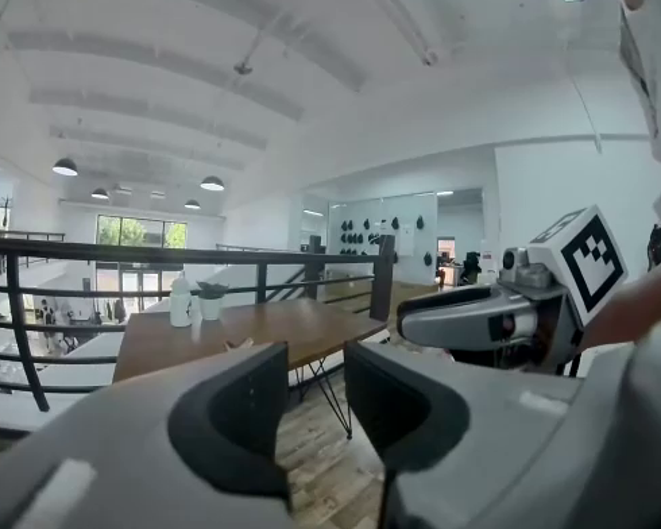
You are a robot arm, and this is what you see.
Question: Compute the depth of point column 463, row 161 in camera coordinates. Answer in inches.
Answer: I'd say 116 inches.

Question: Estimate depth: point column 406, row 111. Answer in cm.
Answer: About 208 centimetres from the camera.

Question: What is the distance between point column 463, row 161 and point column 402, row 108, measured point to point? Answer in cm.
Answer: It's about 163 centimetres.

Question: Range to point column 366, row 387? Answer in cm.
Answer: The camera is 9 centimetres from point column 366, row 387.

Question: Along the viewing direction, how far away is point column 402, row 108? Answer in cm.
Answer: About 211 centimetres.

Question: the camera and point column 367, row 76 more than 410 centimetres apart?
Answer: no

